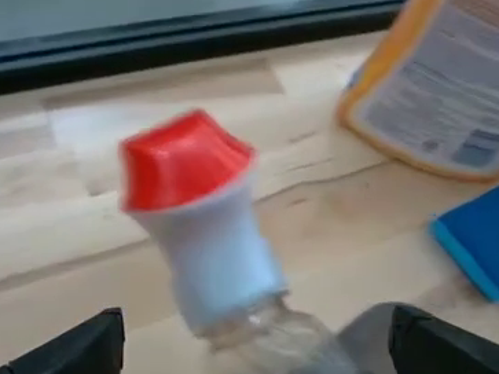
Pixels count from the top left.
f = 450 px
### With pixel x increasing to the right, is the bottle near (483, 62)'s x-coordinate minus the image centre's x positive or negative?
positive

### Would the bottle near (483, 62) have to move leftward in the picture to reach its centre?
yes

